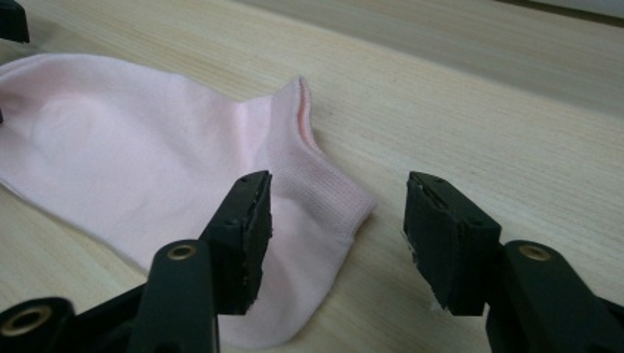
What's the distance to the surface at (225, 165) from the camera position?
Close to 5.3 in.

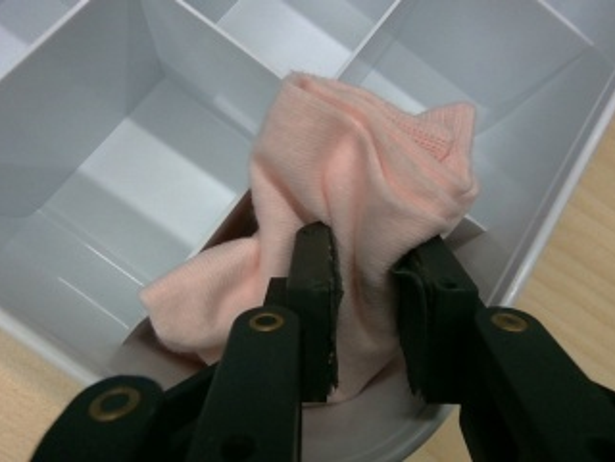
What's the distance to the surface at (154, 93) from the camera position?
Close to 6.5 in.

